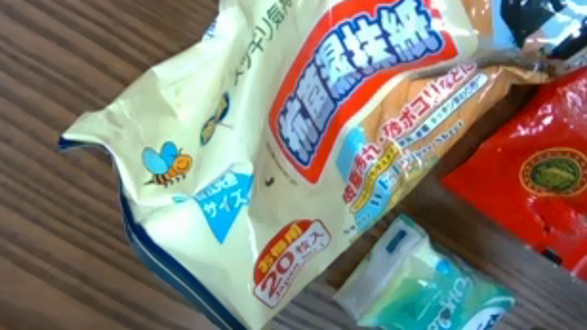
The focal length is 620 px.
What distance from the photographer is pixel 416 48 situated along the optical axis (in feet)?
0.774

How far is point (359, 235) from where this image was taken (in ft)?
0.958

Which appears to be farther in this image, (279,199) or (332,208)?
(332,208)

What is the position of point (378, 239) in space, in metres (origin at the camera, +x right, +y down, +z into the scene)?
(0.039, 0.036, 0.295)

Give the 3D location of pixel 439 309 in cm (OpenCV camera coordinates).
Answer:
(6.5, 6.5, 28.0)

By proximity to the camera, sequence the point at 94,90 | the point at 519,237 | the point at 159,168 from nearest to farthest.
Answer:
the point at 159,168 < the point at 94,90 < the point at 519,237

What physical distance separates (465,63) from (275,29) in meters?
0.082

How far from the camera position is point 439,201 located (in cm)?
30.0

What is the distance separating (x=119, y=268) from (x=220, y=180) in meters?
0.082

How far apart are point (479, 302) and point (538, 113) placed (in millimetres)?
88

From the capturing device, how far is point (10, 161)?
0.229 m

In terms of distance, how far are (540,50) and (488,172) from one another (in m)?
0.064

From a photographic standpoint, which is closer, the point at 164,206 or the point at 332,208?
the point at 164,206

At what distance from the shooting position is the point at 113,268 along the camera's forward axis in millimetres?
257

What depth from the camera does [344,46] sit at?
23.3 cm

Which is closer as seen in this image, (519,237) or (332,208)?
(332,208)

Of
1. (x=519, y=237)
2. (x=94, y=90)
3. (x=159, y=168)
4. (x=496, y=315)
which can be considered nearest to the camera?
(x=159, y=168)

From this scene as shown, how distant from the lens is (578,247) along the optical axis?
1.004ft

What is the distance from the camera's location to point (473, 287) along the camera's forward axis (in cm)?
28.7

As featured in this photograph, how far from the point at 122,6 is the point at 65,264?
10.7 centimetres

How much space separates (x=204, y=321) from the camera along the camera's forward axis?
0.280m

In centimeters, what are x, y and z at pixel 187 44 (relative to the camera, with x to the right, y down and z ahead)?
(-4.1, -4.5, 23.7)

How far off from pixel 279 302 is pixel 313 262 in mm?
21
